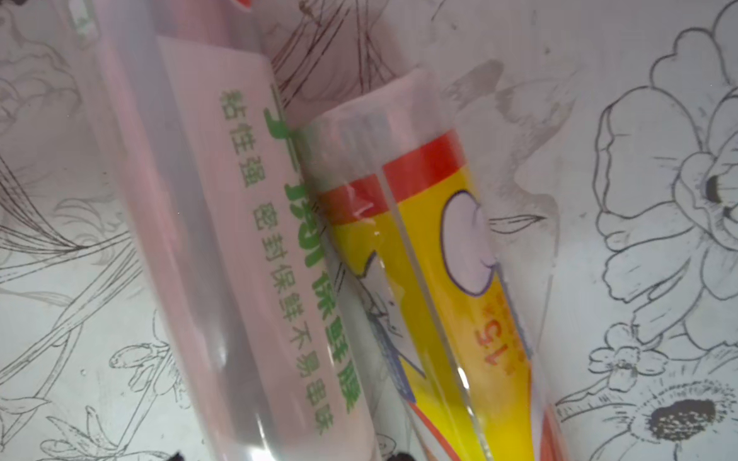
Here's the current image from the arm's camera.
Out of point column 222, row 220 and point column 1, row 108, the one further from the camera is point column 1, row 108.
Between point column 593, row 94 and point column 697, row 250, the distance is 61 mm.
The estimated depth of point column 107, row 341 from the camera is 135 mm.
